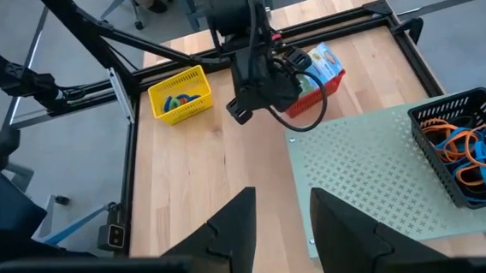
The side of the gripper that the black basket at pixel (473, 103) is on is the right.
For the fingertips to be even with the black basket at pixel (473, 103), the arm must advance 310 mm.
